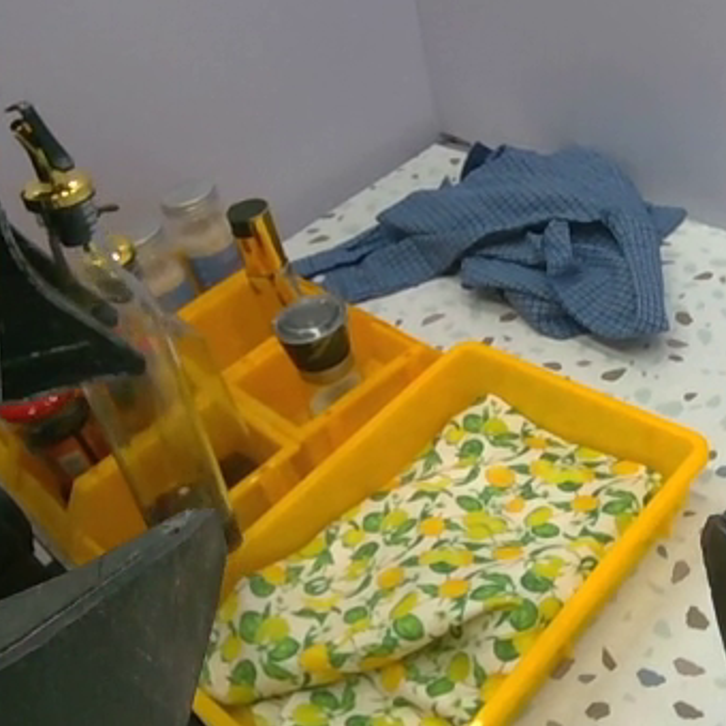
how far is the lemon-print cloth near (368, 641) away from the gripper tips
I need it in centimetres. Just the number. 42.8
